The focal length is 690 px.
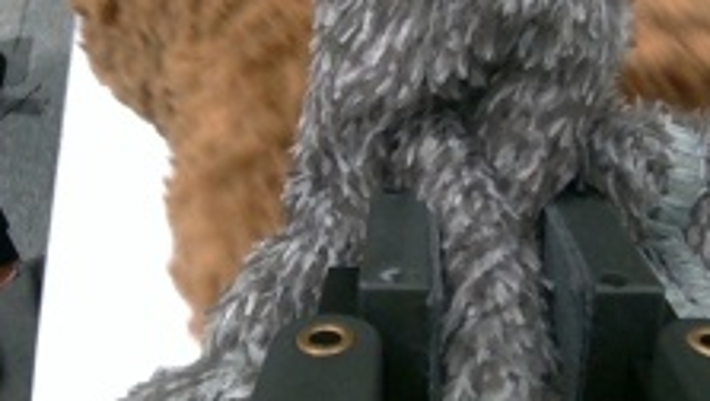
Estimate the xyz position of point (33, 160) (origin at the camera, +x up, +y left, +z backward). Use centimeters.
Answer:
(7.0, 55.2, -124.0)

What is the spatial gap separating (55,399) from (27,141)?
114.7cm

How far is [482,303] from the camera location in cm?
8.0

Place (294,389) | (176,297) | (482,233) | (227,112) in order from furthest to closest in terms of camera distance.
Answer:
1. (176,297)
2. (227,112)
3. (482,233)
4. (294,389)

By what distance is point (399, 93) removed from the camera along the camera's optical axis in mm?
90

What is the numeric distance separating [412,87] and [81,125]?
0.263 m

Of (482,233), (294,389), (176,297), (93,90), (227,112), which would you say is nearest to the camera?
(294,389)

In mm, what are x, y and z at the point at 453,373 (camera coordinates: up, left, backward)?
(-19, -11, -76)

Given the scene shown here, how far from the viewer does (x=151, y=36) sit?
0.544 ft

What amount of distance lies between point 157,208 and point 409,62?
214 mm

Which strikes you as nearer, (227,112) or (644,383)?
(644,383)

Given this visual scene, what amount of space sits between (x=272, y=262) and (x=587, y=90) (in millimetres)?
48

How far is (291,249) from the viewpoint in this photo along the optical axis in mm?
96

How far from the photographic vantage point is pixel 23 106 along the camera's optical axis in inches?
52.13

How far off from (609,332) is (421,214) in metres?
0.027

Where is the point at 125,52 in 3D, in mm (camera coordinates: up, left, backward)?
(36, 55, -170)

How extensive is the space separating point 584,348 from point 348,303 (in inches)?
1.07

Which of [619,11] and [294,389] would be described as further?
[619,11]

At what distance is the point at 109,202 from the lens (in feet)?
0.950

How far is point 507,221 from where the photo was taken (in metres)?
0.088

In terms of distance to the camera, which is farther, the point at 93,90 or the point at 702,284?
the point at 93,90

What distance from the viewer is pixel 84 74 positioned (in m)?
0.337

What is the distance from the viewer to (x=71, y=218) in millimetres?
287
